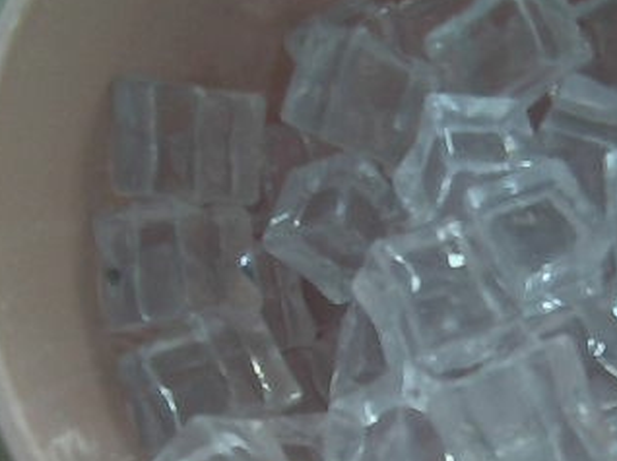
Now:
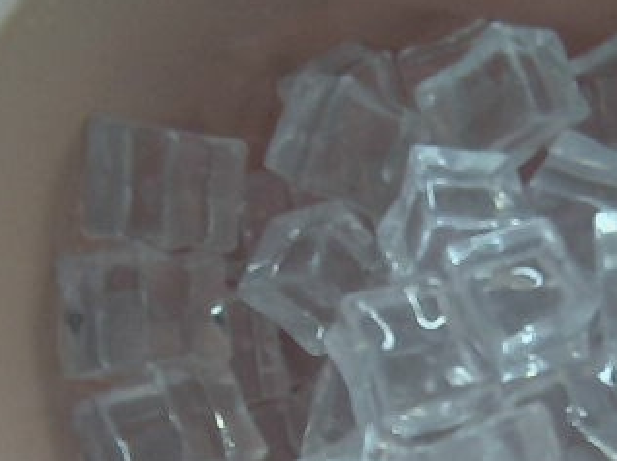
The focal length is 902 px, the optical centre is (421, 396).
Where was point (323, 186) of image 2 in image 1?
[335, 140]
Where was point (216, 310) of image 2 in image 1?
[244, 262]
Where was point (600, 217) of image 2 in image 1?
[610, 157]
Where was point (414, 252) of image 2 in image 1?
[433, 198]
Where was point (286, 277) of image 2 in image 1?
[308, 228]
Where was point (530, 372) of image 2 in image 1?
[547, 309]
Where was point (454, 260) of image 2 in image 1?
[475, 203]
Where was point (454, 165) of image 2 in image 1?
[466, 111]
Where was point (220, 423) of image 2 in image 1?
[256, 369]
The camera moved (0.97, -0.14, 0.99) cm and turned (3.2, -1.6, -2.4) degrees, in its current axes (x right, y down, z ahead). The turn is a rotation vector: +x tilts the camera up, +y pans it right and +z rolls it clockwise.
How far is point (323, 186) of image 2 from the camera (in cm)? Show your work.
In image 1: (335, 140)
Lens distortion: small
Corrected for the turn = (335, 140) rotated by (-3.2, 1.6, 2.4) degrees = (371, 191)
Shift in x = 371 - 323 = 48 px
Pixels from centre = 371 - 421 = -50 px
Depth = (focal length * move right - pixels from centre * move ahead) / shift = (902 * 0.97 - (-50) * 0.99) / 48 = (874.94 - (-49.5)) / 48 = 924.44 / 48 = 19.3 cm
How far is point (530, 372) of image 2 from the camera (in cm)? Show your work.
In image 1: (547, 309)
Lens distortion: small
Corrected for the turn = (547, 309) rotated by (-3.2, 1.6, 2.4) degrees = (575, 365)
Shift in x = 575 - 530 = 45 px
Pixels from centre = 575 - 421 = 154 px
Depth = (focal length * move right - pixels from centre * move ahead) / shift = (902 * 0.97 - 154 * 0.99) / 45 = (874.94 - 152.46) / 45 = 722.48 / 45 = 16.1 cm
